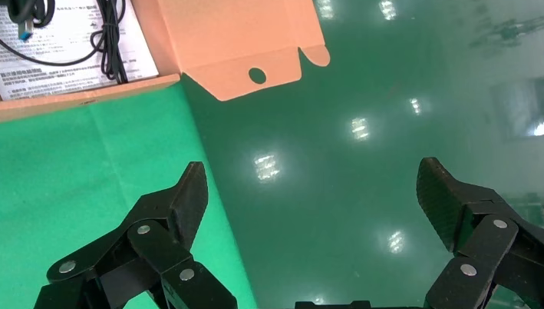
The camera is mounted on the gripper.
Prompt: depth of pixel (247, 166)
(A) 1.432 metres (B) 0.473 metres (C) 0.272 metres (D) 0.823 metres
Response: B

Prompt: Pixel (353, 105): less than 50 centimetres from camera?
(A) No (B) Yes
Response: A

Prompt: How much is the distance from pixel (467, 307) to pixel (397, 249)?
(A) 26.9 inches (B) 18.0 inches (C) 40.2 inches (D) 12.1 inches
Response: A

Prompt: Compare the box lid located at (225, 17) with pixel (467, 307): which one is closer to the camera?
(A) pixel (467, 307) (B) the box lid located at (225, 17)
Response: A

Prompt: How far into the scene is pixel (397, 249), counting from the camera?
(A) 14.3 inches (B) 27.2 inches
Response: B

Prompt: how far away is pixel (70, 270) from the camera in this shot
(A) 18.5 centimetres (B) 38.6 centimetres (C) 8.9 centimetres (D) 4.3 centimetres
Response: C

